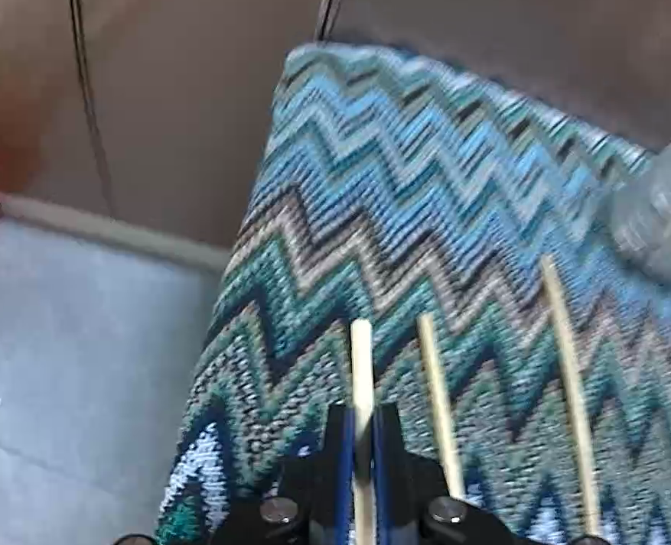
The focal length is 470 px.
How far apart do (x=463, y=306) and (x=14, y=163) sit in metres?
0.69

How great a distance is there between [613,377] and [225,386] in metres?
0.22

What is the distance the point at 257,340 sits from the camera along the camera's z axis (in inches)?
8.17

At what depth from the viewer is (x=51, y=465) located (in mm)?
536

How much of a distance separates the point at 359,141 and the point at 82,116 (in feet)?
1.32

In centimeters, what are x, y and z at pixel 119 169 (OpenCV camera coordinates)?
(-28.7, -13.9, 56.8)

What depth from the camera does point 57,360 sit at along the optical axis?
0.61m

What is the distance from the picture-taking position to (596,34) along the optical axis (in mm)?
312

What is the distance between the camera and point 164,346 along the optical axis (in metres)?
0.67

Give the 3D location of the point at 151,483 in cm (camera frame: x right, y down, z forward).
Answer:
(-25.7, 28.5, 56.3)

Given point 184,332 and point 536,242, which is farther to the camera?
point 184,332

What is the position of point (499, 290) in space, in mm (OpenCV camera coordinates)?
(93, 10, 255)

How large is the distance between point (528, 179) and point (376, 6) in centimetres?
18.9

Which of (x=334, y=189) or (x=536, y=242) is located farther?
(x=536, y=242)

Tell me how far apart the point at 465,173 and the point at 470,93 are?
0.10 metres

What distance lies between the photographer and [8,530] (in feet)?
1.54

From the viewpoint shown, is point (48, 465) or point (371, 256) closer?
point (371, 256)

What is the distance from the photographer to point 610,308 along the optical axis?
10.55 inches

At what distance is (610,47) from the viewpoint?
1.038 ft

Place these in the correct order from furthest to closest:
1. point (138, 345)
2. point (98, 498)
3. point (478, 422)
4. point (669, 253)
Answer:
point (138, 345)
point (98, 498)
point (669, 253)
point (478, 422)

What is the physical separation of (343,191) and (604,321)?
0.595ft

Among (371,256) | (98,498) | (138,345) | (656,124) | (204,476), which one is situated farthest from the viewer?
(138,345)

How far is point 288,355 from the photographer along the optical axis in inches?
8.24
